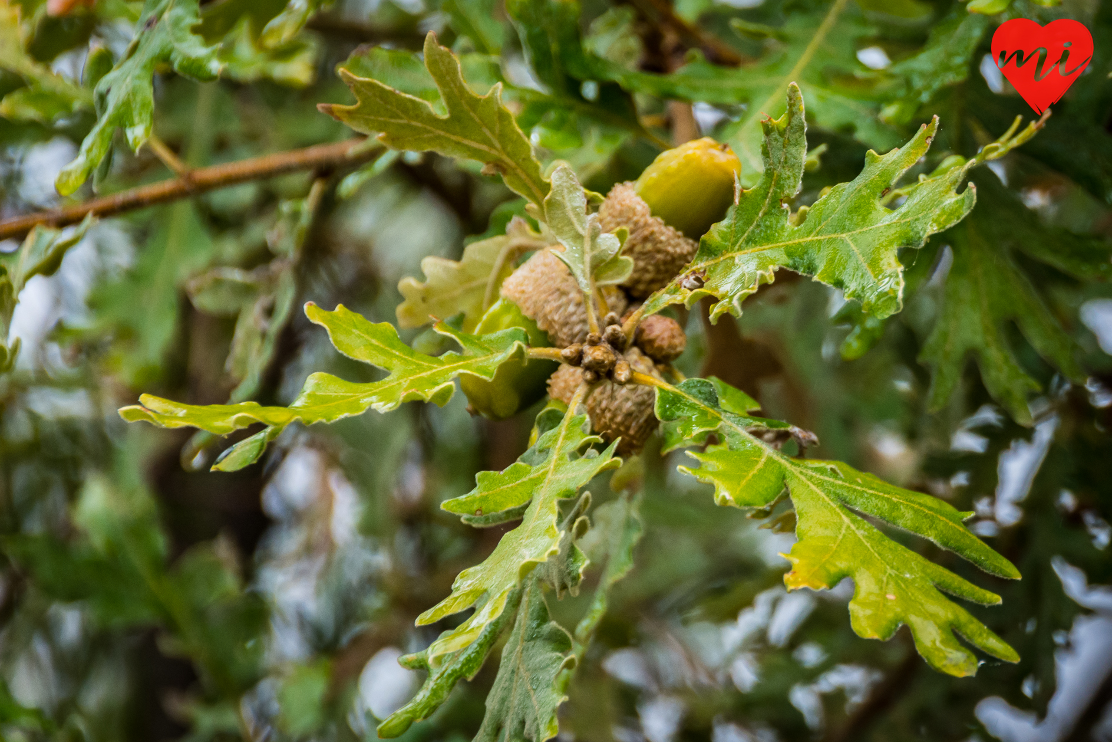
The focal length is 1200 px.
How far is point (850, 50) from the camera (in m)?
0.248
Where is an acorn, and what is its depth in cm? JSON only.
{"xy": [670, 209], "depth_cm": 19.8}
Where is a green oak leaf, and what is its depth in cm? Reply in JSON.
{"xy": [347, 393], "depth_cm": 17.4}
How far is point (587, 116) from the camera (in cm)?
23.3
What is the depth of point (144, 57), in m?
0.216
